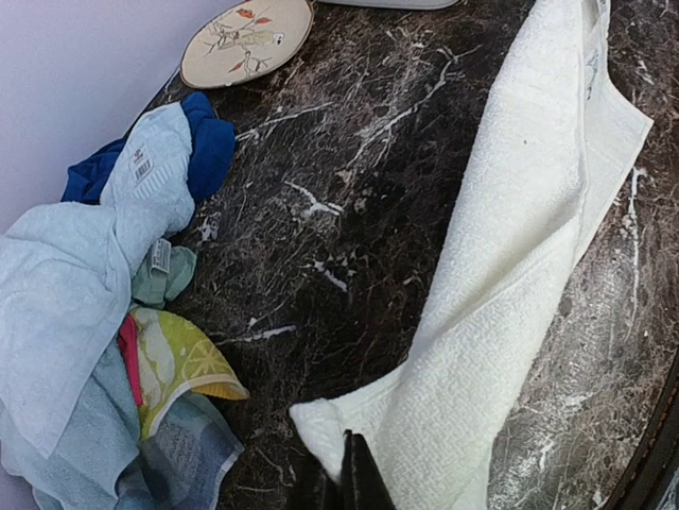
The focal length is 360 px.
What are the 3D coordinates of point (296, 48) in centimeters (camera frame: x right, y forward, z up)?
(-4.1, 39.2, 25.2)

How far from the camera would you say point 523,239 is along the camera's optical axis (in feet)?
0.504

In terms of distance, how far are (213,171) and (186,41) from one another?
303 mm

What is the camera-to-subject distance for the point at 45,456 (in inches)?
8.49

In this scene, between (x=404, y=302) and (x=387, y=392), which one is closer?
(x=387, y=392)

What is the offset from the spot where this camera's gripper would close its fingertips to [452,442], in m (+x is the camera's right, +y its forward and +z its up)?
(0.040, 0.018, -0.010)

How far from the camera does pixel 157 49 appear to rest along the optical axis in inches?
17.84

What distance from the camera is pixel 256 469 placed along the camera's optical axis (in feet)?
0.908

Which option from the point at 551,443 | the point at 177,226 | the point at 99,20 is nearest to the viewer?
the point at 551,443

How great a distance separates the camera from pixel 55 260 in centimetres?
25.6

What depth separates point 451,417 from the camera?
11.3 centimetres

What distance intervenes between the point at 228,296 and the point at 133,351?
0.343 feet

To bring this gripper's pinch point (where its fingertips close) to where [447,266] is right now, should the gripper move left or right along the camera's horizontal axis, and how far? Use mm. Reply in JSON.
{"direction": "right", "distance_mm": 49}

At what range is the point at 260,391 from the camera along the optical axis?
29.8 centimetres

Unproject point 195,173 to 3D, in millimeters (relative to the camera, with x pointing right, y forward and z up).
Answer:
(-141, 357, 86)

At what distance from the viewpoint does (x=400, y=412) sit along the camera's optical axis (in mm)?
117

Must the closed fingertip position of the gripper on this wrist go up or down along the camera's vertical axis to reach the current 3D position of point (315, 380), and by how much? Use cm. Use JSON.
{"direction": "down", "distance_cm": 4.9}

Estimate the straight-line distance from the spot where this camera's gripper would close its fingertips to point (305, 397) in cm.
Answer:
20.7

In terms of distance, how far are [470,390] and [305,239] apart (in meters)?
0.237

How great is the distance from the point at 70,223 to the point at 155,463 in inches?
9.21

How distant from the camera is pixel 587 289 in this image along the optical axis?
25.5 centimetres

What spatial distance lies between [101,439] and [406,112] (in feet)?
1.377

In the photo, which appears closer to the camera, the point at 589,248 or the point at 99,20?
the point at 589,248

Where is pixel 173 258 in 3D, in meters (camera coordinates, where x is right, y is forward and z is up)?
(-0.154, 0.336, -0.002)

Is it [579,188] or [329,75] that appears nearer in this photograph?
[579,188]

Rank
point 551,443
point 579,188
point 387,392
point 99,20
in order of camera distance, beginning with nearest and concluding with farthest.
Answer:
1. point 387,392
2. point 579,188
3. point 551,443
4. point 99,20

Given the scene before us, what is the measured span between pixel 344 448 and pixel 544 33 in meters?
0.255
